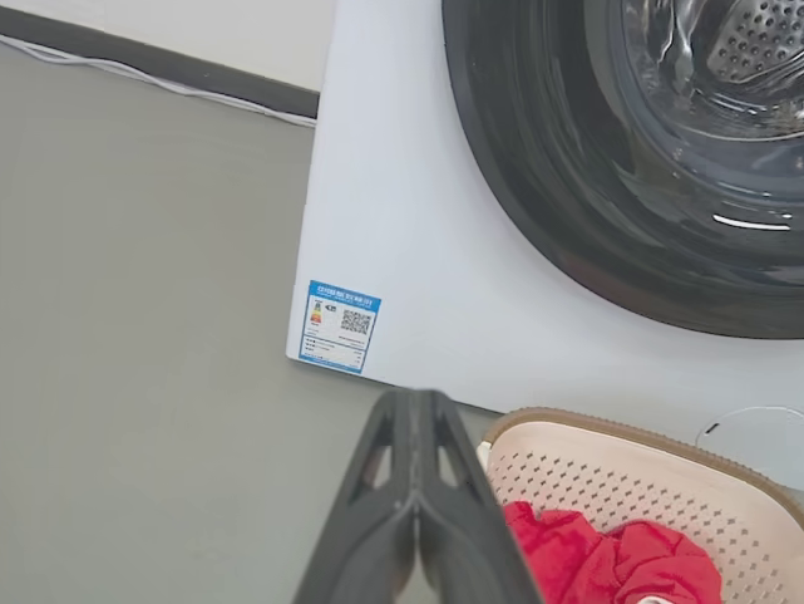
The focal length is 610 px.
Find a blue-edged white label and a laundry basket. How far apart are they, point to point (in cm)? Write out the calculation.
Blue-edged white label: pixel (339, 314), depth ≈ 56.0 cm
Laundry basket: pixel (572, 462), depth ≈ 52.7 cm
Offset across the image ≈ 24.2 cm
Depth offset = 56.0 − 52.7 = 3.3 cm
Total distance = √(offset across the image² + depth offset²) = √(24.2² + 3.3²) = 24.4 cm
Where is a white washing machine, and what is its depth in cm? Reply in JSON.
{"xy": [745, 126], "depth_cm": 41.4}
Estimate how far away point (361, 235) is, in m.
0.49
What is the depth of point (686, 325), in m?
0.47
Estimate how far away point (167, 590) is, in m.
0.47
